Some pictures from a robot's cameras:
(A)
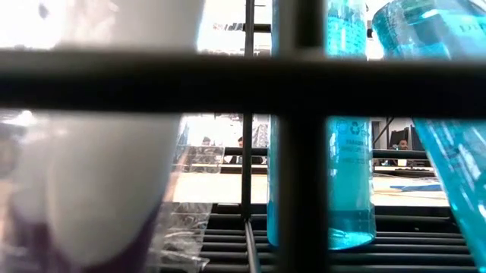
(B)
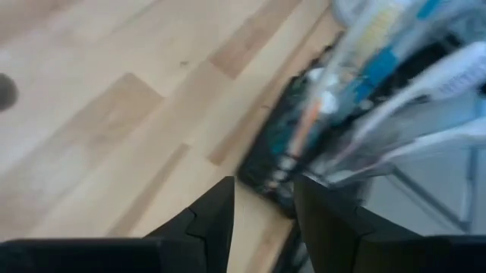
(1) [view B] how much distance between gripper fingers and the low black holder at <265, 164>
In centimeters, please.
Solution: approx. 13.3 centimeters
